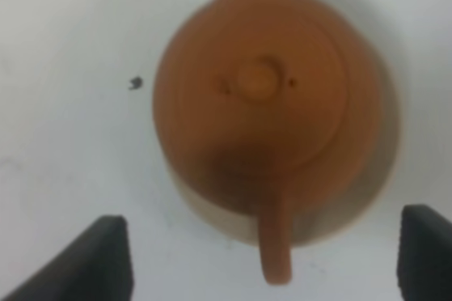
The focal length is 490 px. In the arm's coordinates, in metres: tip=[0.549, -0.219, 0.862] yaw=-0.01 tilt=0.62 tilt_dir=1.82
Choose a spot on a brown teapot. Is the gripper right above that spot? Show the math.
Brown teapot: at (261, 86)
Spot straight below the gripper: (272, 224)
Offset right in the picture ≈ -0.001 m
Offset up in the picture ≈ 0.044 m
Picture right, in the arm's axes = (cos(yaw), sin(yaw)) = (cos(-0.01), sin(-0.01)) = (1.000, -0.010)
Picture up, in the arm's axes = (-sin(yaw), cos(yaw)) = (0.010, 1.000)
Move = offset right * picture right + offset up * picture up = -0.001 * (1.000, -0.010) + 0.044 * (0.010, 1.000) = (-0.001, 0.044) m
Target = tip + move = (0.549, -0.219) + (-0.001, 0.044) = (0.548, -0.175) m
Length of the move = sqrt((-0.001)^2 + 0.044^2) = 0.044 m
Lined up (within 0.02 m)? 0.044 >= 0.02, so no
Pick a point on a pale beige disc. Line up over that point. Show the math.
Pale beige disc: at (381, 180)
Spot straight below the gripper: (272, 224)
Offset right in the picture ≈ 0.045 m
Offset up in the picture ≈ 0.017 m
Picture right, in the arm's axes = (cos(yaw), sin(yaw)) = (cos(-0.01), sin(-0.01)) = (1.000, -0.010)
Picture up, in the arm's axes = (-sin(yaw), cos(yaw)) = (0.010, 1.000)
Move = offset right * picture right + offset up * picture up = 0.045 * (1.000, -0.010) + 0.017 * (0.010, 1.000) = (0.045, 0.017) m
Target = tip + move = (0.549, -0.219) + (0.045, 0.017) = (0.594, -0.202) m
Length of the move = sqrt(0.045^2 + 0.017^2) = 0.048 m
Lined up to begin with (within 0.02 m)? 0.048 >= 0.02, so no
